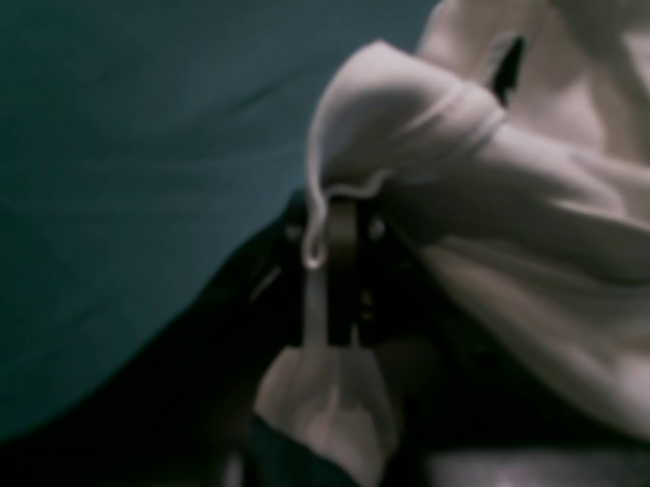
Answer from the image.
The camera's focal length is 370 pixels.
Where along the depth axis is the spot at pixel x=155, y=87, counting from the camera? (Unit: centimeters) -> Roughly 15 cm from the viewpoint.
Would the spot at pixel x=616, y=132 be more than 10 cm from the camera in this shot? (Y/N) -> Y.
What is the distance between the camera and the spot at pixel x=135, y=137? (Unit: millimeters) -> I'd say 146 mm.
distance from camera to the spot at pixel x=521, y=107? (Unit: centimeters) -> The camera is 15 cm from the spot at pixel x=521, y=107.
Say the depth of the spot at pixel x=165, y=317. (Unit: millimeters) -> That's 148 mm.
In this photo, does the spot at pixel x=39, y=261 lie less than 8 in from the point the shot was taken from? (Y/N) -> Y.
